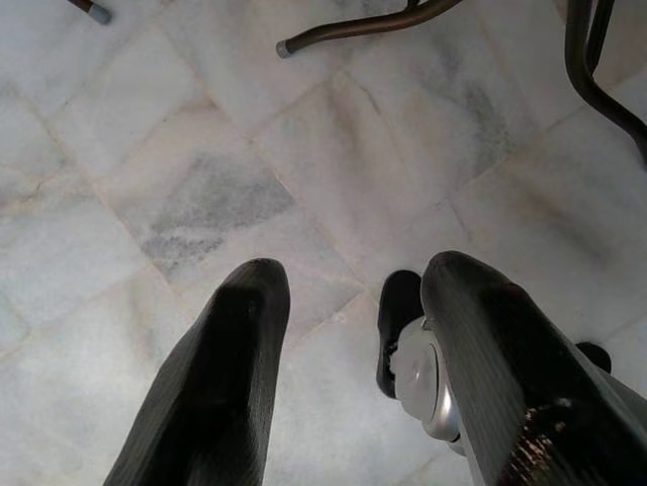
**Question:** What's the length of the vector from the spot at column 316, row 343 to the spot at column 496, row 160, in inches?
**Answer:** They're about 16.2 inches apart.

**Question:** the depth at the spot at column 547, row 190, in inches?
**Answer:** Approximately 25.6 inches.

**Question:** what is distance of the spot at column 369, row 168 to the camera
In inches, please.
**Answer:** 26.1 inches.

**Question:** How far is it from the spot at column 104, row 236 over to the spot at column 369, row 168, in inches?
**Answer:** ~17.7 inches

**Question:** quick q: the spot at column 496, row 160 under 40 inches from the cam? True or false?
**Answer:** true

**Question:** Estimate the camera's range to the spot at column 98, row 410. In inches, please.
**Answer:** I'd say 26.0 inches.

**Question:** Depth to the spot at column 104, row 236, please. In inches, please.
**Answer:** About 26.6 inches.

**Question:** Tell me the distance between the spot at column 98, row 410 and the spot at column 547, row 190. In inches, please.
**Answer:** Approximately 31.7 inches.

